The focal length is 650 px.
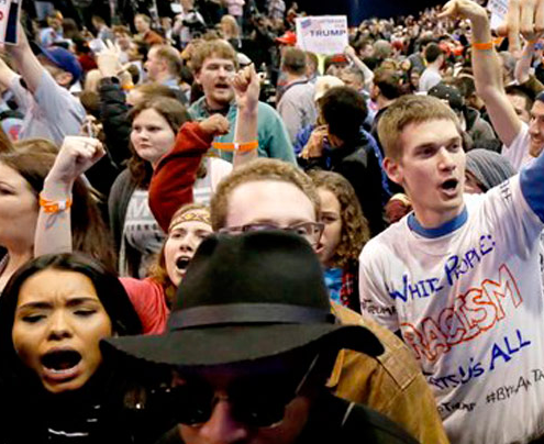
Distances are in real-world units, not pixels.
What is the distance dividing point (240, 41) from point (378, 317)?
9427 mm

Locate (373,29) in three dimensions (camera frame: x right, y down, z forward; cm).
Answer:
(260, -497, 1666)

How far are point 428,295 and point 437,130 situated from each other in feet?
1.74

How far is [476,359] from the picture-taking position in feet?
6.59

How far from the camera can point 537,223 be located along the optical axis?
6.46 ft

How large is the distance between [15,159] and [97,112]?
2819mm

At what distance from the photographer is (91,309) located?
1780mm

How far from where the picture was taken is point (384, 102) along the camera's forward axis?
16.8 ft

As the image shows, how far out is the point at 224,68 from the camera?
4277 mm

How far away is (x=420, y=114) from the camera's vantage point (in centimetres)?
212

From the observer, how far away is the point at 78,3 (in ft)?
49.5

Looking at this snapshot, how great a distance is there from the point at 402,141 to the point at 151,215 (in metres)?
1.42

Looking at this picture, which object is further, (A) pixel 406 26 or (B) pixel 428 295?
(A) pixel 406 26

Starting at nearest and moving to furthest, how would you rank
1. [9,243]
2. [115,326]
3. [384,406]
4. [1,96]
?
[384,406] < [115,326] < [9,243] < [1,96]

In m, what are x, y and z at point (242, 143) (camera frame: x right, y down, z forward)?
(-0.14, -0.36, 2.98)

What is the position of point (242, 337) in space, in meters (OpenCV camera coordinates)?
(-0.04, 0.17, 0.98)

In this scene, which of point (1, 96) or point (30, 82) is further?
point (1, 96)

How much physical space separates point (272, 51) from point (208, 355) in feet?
39.1

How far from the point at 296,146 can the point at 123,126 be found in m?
2.09

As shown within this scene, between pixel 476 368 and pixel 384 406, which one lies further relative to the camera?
pixel 476 368

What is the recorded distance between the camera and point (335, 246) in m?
2.72

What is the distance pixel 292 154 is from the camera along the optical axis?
157 inches

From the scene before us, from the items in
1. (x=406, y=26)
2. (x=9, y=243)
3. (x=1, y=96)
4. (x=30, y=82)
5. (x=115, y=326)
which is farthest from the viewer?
(x=406, y=26)
